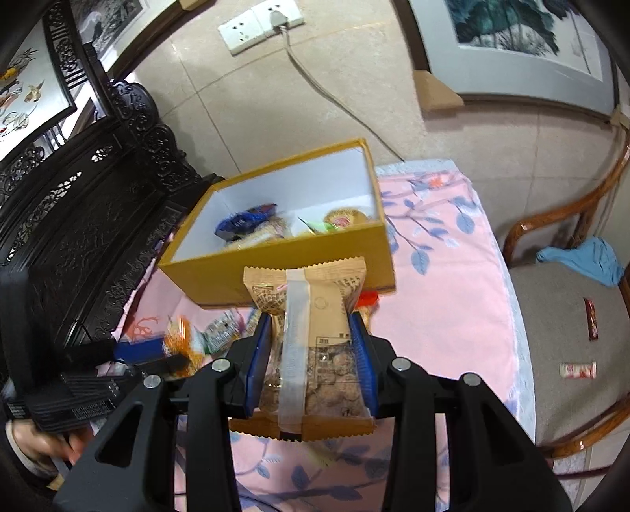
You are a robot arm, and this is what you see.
distance from point x=299, y=341 to the brown cracker packet near x=315, y=292 - 2.3 centimetres
sensor-to-brown cracker packet near x=315, y=292 distance - 10.3 centimetres
further back: the yellow box near x=213, y=284 or point x=283, y=149 - point x=283, y=149
lens-to-point x=274, y=258 distance - 26.4 centimetres
depth of point x=411, y=383 - 6.4 centimetres
farther from camera (point x=451, y=326 vs point x=275, y=283) - point x=451, y=326
point x=299, y=341 depth estimate - 9.0 centimetres
